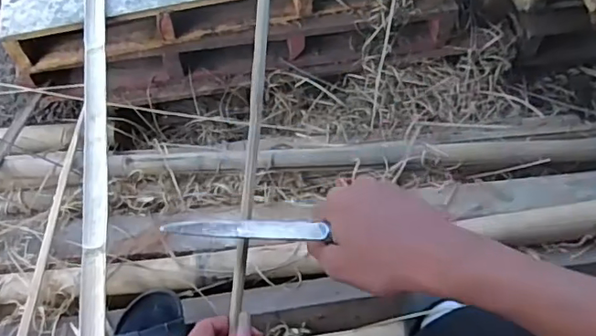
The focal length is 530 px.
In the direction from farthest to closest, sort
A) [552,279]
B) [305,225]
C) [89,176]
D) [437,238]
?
[89,176]
[305,225]
[437,238]
[552,279]

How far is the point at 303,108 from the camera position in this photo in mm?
1252

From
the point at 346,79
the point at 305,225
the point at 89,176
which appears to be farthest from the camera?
the point at 346,79

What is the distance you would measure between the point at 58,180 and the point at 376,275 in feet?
2.511

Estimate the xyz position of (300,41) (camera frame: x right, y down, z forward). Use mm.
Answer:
(4, -285, 1181)

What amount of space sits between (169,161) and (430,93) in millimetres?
612

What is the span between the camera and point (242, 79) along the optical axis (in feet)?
3.995

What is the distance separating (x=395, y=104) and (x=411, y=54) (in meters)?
0.145

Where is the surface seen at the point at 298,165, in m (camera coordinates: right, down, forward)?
(-0.001, -0.005, 0.977)

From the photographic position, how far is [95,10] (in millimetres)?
999

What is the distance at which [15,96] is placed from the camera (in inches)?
51.32

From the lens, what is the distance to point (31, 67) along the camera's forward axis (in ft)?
3.488

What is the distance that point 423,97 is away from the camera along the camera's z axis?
1219 mm

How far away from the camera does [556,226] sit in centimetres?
80.6

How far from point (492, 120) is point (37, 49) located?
0.992 m

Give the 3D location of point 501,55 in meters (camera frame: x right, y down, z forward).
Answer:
(0.460, -0.261, 1.267)

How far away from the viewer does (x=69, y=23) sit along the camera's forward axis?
992mm

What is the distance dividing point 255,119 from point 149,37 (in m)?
0.766

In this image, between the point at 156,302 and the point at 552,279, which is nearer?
the point at 552,279

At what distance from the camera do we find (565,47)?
1374 millimetres

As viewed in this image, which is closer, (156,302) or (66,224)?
(156,302)

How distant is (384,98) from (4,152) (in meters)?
0.813

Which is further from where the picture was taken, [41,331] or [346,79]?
[346,79]
